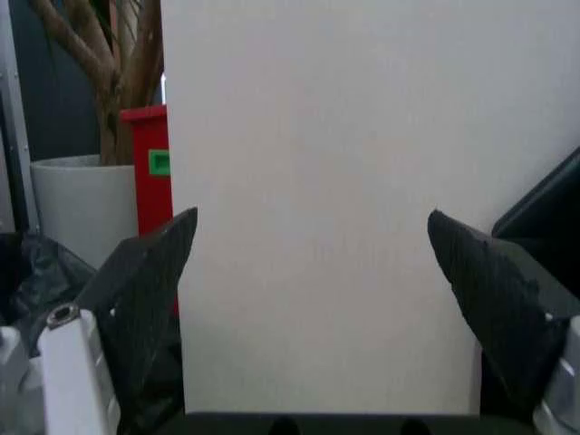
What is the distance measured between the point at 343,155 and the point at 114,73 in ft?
2.184

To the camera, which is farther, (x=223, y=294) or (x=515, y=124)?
(x=223, y=294)

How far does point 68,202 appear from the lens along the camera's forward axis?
2.102 feet

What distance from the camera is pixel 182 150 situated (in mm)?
435

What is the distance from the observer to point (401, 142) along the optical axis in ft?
1.270

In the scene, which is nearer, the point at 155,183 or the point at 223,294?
the point at 223,294

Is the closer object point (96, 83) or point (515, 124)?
point (515, 124)

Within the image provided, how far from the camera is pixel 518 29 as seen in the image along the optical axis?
351 millimetres

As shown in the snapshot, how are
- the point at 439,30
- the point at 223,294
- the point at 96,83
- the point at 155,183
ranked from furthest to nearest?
the point at 96,83, the point at 155,183, the point at 223,294, the point at 439,30

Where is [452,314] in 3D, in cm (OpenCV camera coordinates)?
(22.9, 9.9, 40.5)

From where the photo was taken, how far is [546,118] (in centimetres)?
35.8

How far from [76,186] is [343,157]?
0.588 meters

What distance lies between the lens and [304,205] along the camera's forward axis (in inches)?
16.44

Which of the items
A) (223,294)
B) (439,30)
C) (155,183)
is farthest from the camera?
(155,183)

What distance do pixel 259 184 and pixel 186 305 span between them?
19.2 centimetres

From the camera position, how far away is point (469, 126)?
372mm

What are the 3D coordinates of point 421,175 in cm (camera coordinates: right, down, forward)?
(17.8, -4.4, 38.8)

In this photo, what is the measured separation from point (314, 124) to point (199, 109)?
0.167 meters

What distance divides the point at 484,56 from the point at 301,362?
1.299ft

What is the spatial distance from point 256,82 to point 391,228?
0.240 m

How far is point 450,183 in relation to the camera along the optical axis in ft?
1.259

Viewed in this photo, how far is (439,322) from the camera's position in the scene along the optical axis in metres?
0.409

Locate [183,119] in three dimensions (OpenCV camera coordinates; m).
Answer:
(-0.153, -0.111, 0.428)
